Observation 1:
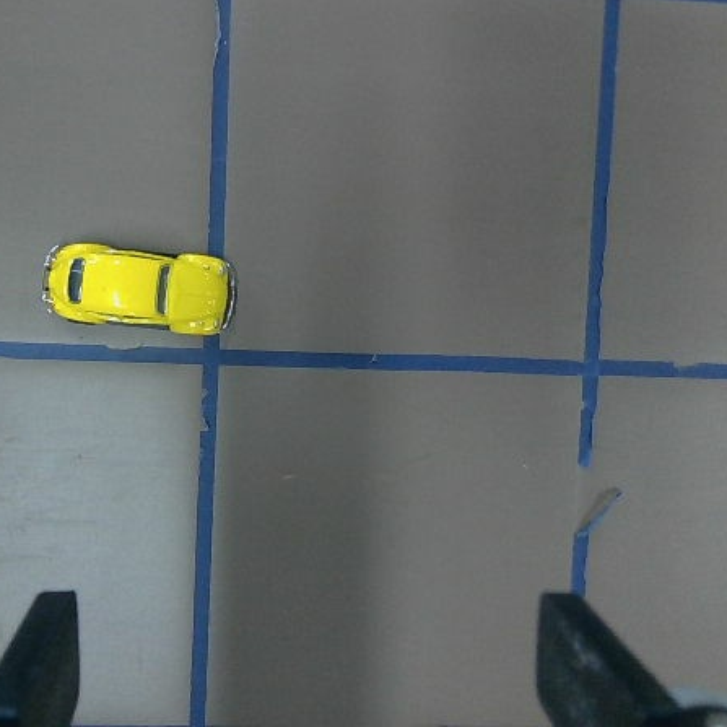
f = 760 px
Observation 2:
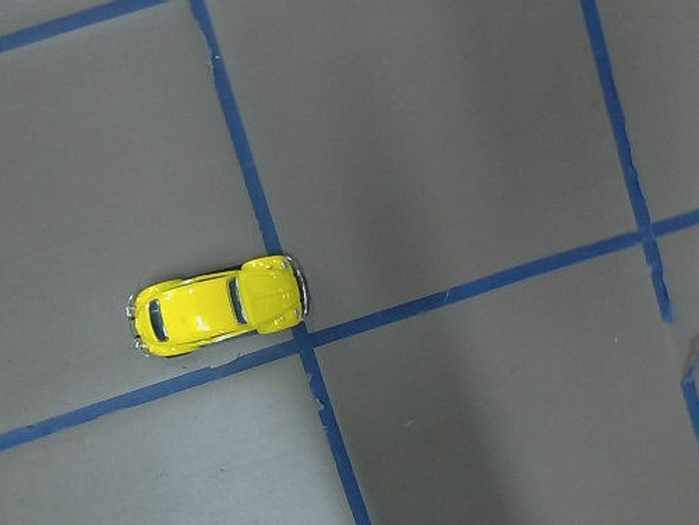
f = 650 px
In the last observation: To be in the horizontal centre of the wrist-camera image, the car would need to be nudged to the right.
